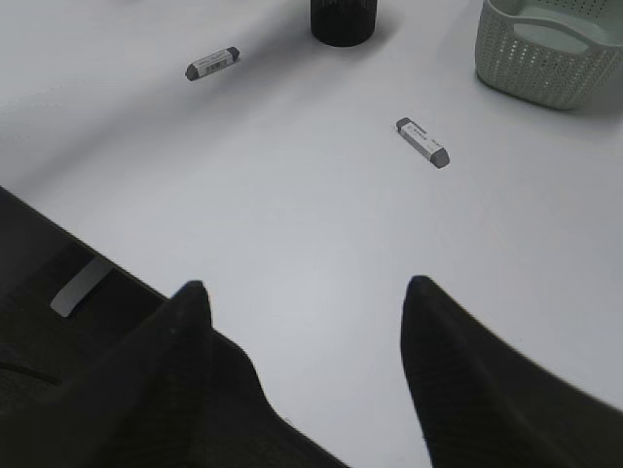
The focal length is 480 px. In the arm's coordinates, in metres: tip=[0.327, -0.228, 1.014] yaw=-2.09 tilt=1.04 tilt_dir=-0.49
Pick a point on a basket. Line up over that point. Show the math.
Basket: pixel (548, 53)
Spot straight below the gripper: (322, 464)
Gap right in the image ≈ 0.219 m
Gap up in the image ≈ 0.324 m
Image right, in the arm's axes = (cos(yaw), sin(yaw)) = (cos(-2.09), sin(-2.09)) = (-0.496, -0.868)
Image up, in the arm's axes = (-sin(yaw), cos(yaw)) = (0.868, -0.496)
Move = gap right × image right + gap up × image up = 0.219 × (-0.496, -0.868) + 0.324 × (0.868, -0.496) = (0.173, -0.351) m
Goal = tip + move = (0.327, -0.228) + (0.173, -0.351) = (0.500, -0.579) m
Length of the move = √(0.173² + (-0.351)²) = 0.391 m
Lined up before the move (within 0.02 m)? 0.391 ≥ 0.02, so no
